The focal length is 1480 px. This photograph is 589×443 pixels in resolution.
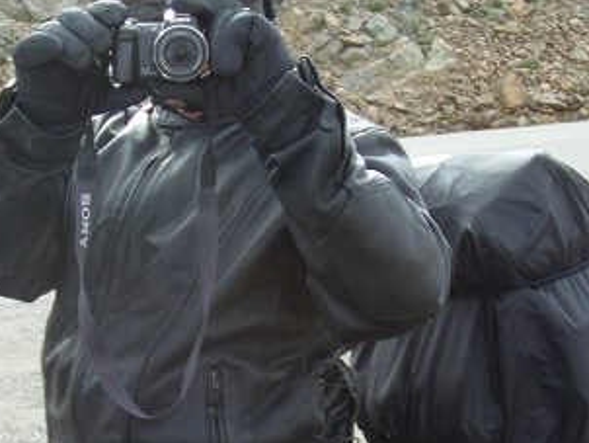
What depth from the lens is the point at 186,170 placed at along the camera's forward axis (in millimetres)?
2410

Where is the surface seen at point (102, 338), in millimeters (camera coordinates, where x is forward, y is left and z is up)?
(2307, 302, -184)

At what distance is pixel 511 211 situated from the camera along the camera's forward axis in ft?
8.82

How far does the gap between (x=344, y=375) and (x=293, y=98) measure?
551 millimetres

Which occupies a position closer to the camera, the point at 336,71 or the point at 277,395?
the point at 277,395

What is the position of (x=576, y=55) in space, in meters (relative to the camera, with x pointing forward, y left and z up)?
(22.50, -4.22, 2.48)

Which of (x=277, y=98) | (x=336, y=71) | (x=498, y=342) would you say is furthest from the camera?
(x=336, y=71)

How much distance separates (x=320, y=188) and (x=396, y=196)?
153mm

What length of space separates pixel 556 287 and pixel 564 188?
232 mm

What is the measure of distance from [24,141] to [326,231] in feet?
1.87

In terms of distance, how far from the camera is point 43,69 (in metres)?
2.34

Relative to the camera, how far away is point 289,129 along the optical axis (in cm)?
220

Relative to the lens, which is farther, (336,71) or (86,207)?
(336,71)

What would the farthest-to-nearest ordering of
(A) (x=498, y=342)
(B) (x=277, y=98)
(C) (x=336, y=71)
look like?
1. (C) (x=336, y=71)
2. (A) (x=498, y=342)
3. (B) (x=277, y=98)

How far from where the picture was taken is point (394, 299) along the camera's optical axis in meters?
2.27

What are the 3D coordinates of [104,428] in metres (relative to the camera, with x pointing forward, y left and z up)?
(2.25, 0.29, -0.32)

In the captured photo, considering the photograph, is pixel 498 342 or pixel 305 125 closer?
pixel 305 125

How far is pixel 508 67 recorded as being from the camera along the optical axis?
70.3 ft

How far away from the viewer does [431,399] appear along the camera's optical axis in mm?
2649

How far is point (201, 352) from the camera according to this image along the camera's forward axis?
224cm

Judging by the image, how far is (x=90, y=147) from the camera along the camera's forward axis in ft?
8.01

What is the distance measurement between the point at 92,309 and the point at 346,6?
19801 mm

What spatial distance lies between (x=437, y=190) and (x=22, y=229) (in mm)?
782
